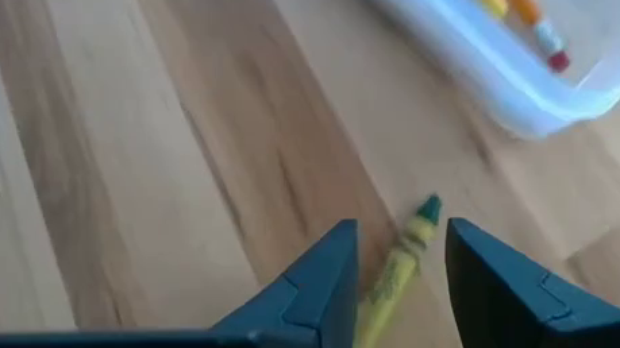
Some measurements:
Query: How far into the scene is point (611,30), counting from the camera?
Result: Approximately 16.8 centimetres.
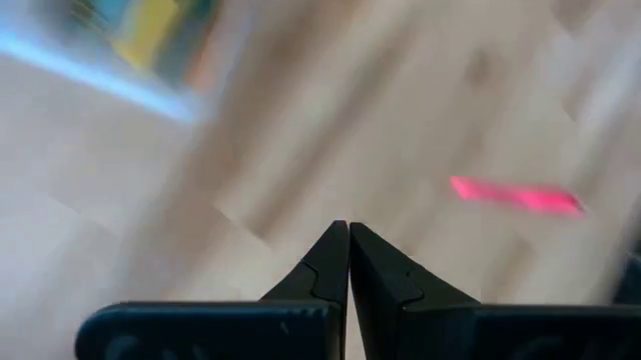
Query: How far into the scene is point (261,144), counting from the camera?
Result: Approximately 23.2 centimetres.
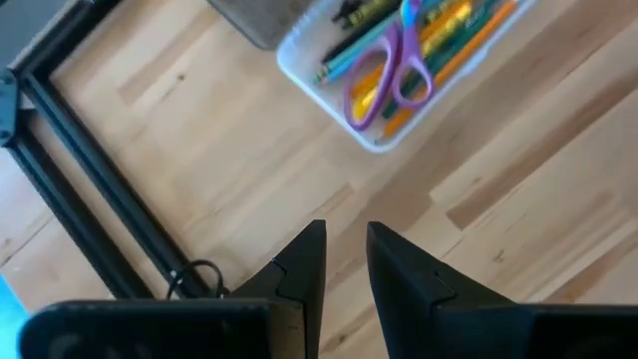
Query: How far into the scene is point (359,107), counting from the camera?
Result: Approximately 29.2 centimetres.
